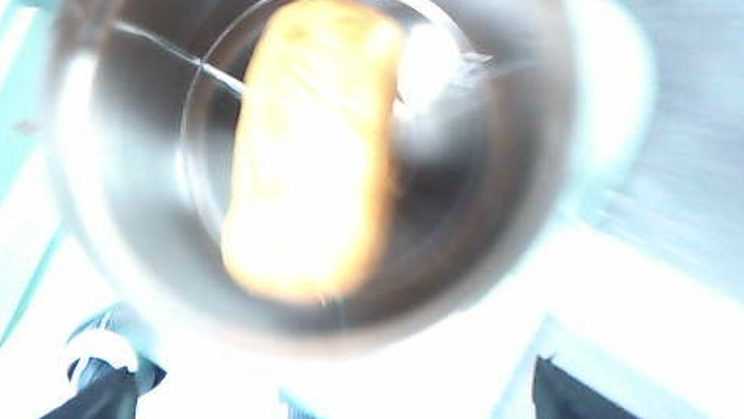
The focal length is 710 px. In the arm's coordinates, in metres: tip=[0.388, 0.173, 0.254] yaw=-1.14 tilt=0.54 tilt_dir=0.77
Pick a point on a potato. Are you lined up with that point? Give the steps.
Potato: at (309, 142)
Going straight down, the gripper lands at: (390, 360)
Offset right in the picture ≈ -0.021 m
Offset up in the picture ≈ 0.061 m
Picture right, in the arm's axes = (cos(yaw), sin(yaw)) = (cos(-1.14), sin(-1.14)) = (0.418, -0.909)
Picture up, in the arm's axes = (-sin(yaw), cos(yaw)) = (0.909, 0.418)
Move = offset right × picture right + offset up × picture up = -0.021 × (0.418, -0.909) + 0.061 × (0.909, 0.418) = (0.047, 0.045) m
Target = tip + move = (0.388, 0.173) + (0.047, 0.045) = (0.435, 0.218) m
Length of the move = √(0.047² + 0.045²) = 0.065 m
Lined up (within 0.02 m)? 0.065 ≥ 0.02, so no
